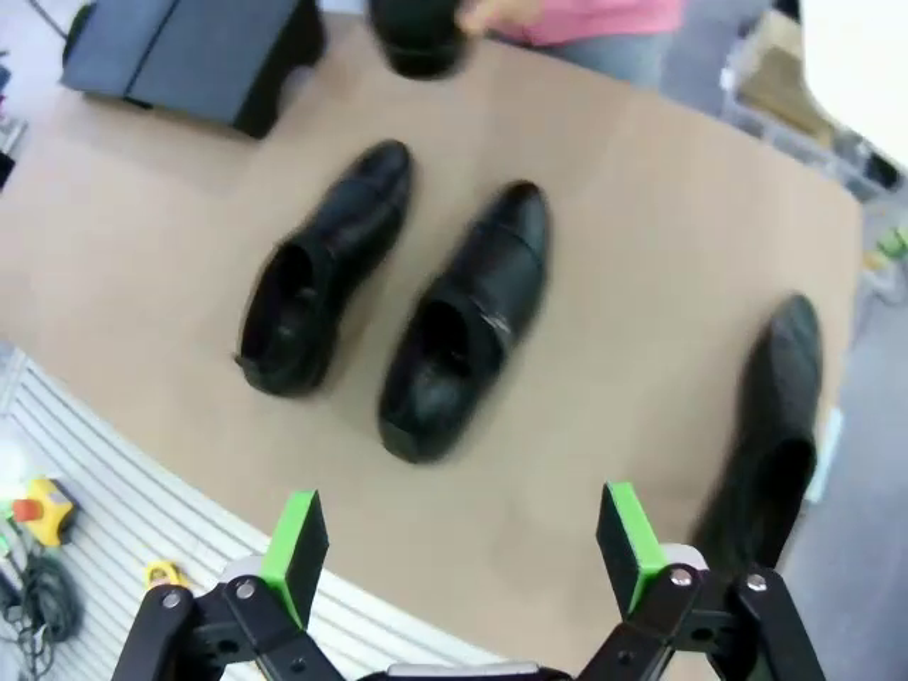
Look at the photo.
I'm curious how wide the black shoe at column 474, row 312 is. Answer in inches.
Best guess: 3.1in.
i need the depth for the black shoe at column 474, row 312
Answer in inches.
Depth: 14.9in.
